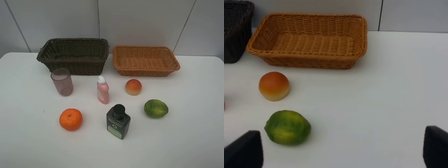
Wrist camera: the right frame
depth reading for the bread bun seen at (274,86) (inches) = 18.1
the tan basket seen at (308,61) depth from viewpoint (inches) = 20.6
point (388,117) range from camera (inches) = 17.6
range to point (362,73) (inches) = 21.4
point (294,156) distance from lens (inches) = 15.4
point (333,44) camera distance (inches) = 24.4
